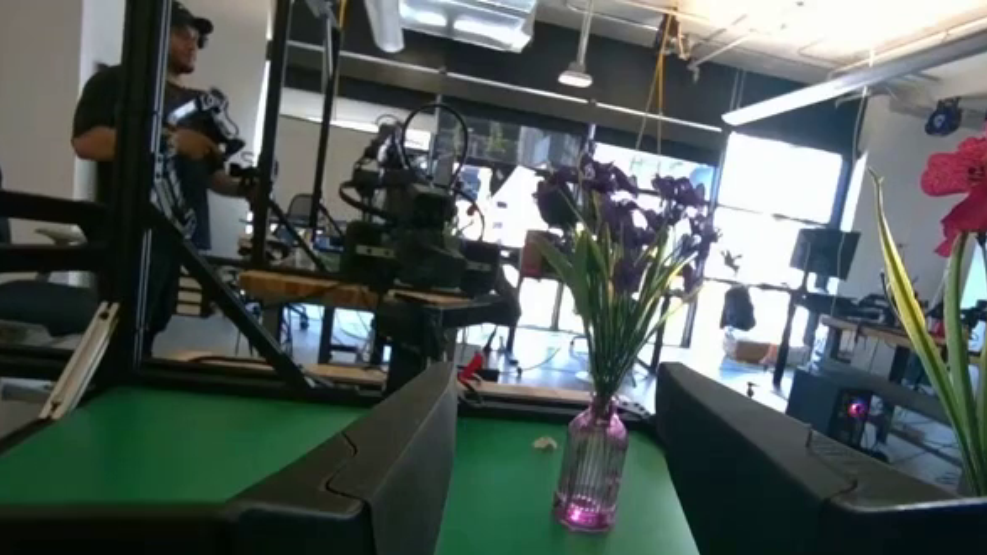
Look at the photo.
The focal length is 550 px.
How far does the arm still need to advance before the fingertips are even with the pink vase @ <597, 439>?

Roughly 32.7 centimeters ahead of the tips.

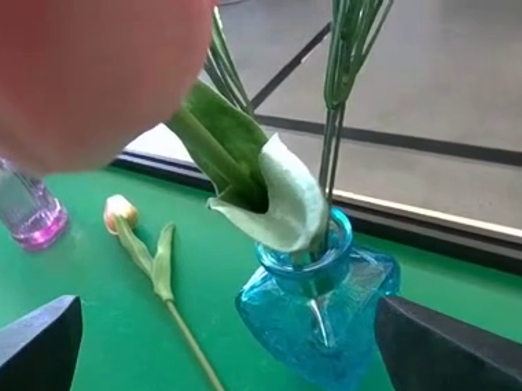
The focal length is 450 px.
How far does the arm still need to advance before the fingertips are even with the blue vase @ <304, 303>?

Roughly 9.9 centimeters ahead of the tips.

